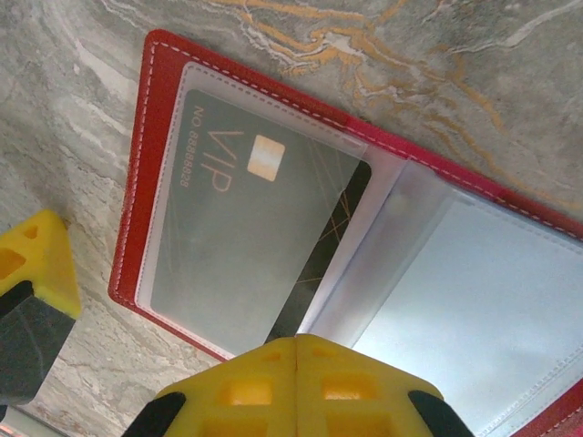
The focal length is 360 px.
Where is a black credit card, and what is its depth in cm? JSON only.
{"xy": [258, 187], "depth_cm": 10.8}
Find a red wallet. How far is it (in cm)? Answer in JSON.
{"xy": [168, 52], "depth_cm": 10.0}
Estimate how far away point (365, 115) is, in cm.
9.2
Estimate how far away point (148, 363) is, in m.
0.165
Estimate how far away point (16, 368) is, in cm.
11.7
